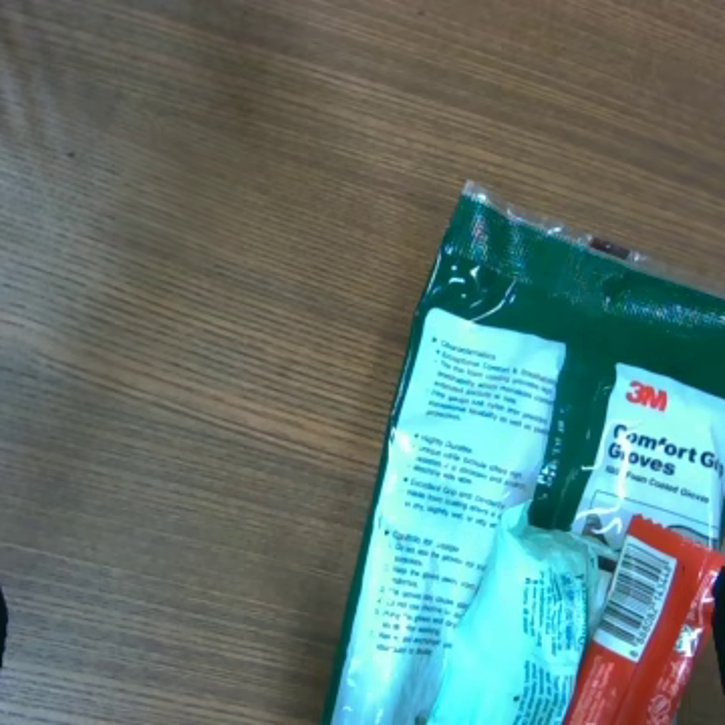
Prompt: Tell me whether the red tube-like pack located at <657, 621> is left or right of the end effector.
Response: I'm going with right.

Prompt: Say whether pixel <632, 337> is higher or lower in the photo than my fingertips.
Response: In the photo, pixel <632, 337> appears higher than the fingertips.

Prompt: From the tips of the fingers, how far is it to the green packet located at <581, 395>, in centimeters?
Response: Around 15.4 centimeters to the green packet located at <581, 395>.

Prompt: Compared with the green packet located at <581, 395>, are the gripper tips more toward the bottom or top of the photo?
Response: The gripper tips are closer to the bottom edge than the green packet located at <581, 395>.

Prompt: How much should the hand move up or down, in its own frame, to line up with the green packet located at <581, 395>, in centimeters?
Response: The TCP, moving up or down in gripper coordinates to center on the green packet located at <581, 395>, needs to go 3.9 centimeters down.

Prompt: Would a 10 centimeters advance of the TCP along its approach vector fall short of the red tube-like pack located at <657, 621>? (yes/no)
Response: no

